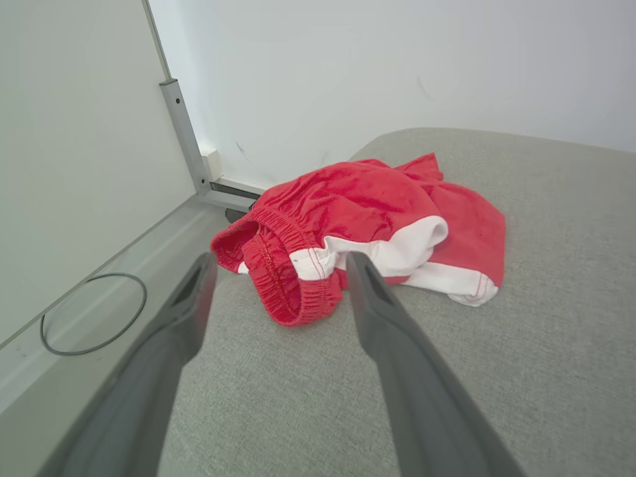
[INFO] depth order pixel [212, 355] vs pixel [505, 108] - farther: Pixel [505, 108]
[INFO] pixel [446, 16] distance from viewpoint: 509mm
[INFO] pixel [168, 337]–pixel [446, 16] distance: 609mm
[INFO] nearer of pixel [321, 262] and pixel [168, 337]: Pixel [168, 337]
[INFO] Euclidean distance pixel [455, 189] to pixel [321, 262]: 147mm
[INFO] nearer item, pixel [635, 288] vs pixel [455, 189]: Pixel [635, 288]
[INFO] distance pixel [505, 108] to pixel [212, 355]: 562mm
